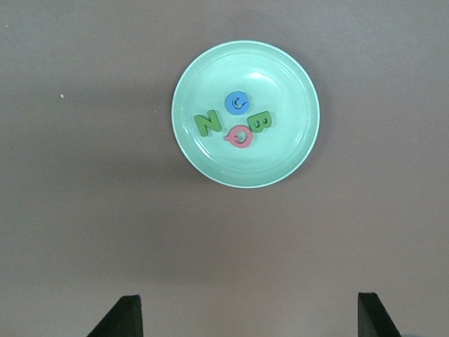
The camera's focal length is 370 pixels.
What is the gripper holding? Nothing, it's empty
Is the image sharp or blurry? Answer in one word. Sharp
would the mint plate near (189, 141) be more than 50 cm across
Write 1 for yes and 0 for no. 0
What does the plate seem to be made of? Smooth, shiny plastic
